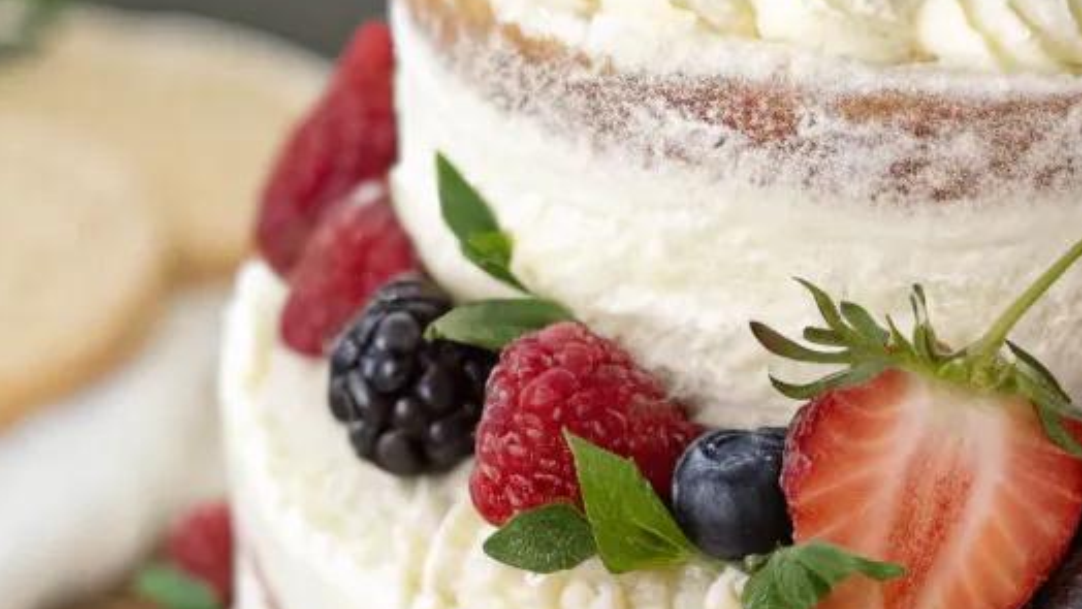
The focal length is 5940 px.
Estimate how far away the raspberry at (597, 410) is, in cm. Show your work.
Opposite edges: (476, 427), (697, 427)
True size ≈ 2.7 cm
Apparent size = 697 − 476 = 221 px
Distance from the camera = focal length × true size / apparent size = 5940 × 2.7 / 221 = 72.6 cm
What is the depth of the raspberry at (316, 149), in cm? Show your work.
Opposite edges: (391, 39), (256, 253)
True size ≈ 3.5 cm
Apparent size = √((391 − 256)² + (253 − 39)²) = 253 px
Distance from the camera = focal length × true size / apparent size = 5940 × 3.5 / 253 = 82.2 cm
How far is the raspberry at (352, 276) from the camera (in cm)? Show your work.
Opposite edges: (279, 336), (401, 223)
True size ≈ 2.2 cm
Apparent size = √((401 − 279)² + (336 − 223)²) = 166 px
Distance from the camera = focal length × true size / apparent size = 5940 × 2.2 / 166 = 78.7 cm
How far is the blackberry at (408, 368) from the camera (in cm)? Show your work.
Opposite edges: (408, 277), (408, 480)
True size ≈ 2.6 cm
Apparent size = 480 − 277 = 203 px
Distance from the camera = focal length × true size / apparent size = 5940 × 2.6 / 203 = 76.1 cm
